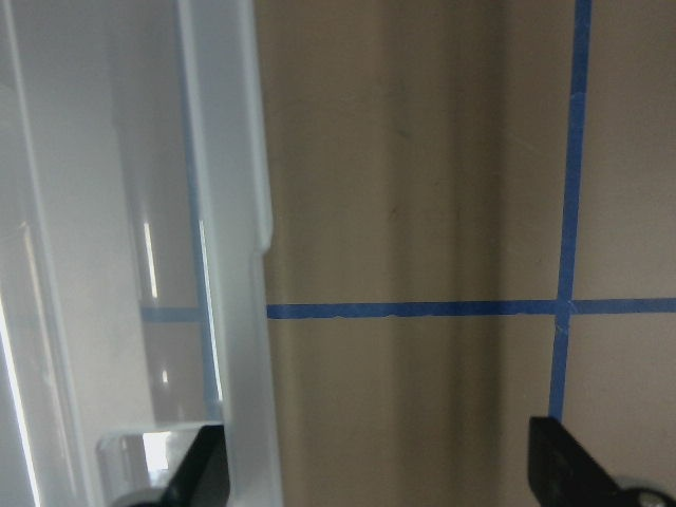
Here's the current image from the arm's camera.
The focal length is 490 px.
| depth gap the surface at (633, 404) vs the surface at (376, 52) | 5 centimetres |
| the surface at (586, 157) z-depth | 31 centimetres |
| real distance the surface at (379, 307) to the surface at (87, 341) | 20 centimetres |
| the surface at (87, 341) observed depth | 33 centimetres |
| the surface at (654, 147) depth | 31 centimetres |
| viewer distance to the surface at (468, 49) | 29 centimetres |
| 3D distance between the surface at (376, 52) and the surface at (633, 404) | 29 centimetres |
